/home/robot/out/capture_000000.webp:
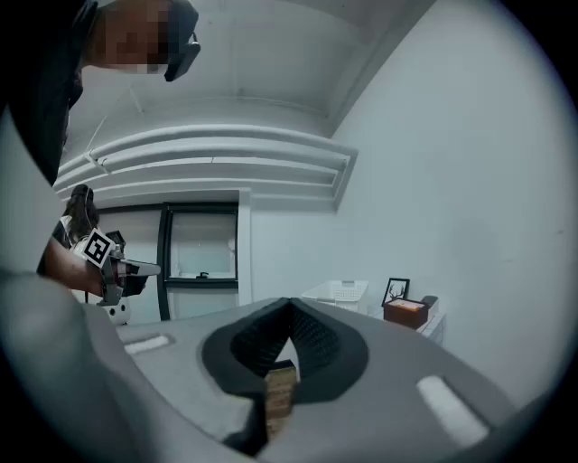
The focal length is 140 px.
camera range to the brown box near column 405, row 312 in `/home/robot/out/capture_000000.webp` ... 49cm
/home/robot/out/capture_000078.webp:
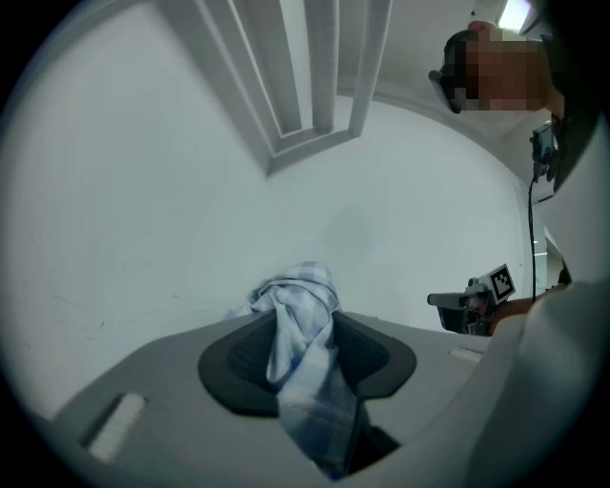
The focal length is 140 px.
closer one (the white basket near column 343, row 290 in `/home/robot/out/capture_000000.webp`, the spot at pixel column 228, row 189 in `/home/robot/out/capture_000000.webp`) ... The white basket near column 343, row 290 in `/home/robot/out/capture_000000.webp`
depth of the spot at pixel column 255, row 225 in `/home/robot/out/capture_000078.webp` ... 78cm
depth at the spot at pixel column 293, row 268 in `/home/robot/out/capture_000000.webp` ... 128cm
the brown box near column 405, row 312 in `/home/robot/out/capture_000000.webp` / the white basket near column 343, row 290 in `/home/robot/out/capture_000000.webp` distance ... 38cm
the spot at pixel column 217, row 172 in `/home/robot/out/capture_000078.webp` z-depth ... 45cm
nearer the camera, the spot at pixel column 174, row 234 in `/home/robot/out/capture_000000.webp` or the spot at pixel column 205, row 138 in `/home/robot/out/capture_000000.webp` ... The spot at pixel column 205, row 138 in `/home/robot/out/capture_000000.webp`
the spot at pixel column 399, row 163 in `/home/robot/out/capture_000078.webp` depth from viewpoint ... 76cm
